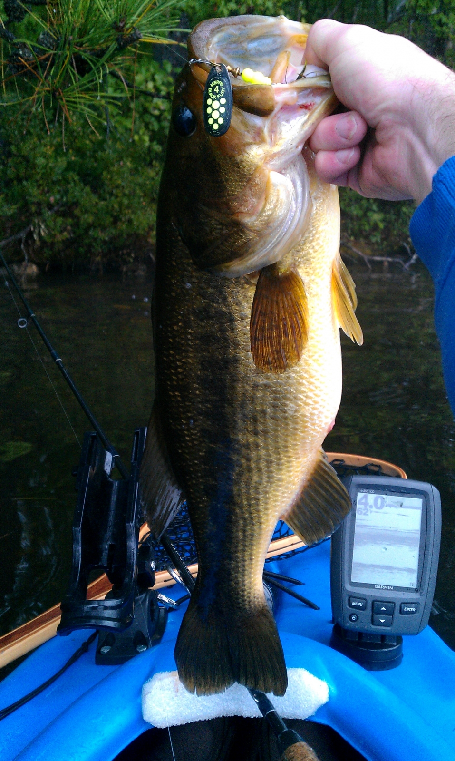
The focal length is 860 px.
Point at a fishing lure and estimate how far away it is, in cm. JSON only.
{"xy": [223, 94], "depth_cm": 49.8}
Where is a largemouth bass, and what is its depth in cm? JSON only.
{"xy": [247, 340], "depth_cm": 54.8}
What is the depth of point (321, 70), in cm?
52.3
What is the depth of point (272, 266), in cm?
54.7
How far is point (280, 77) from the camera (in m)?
0.523
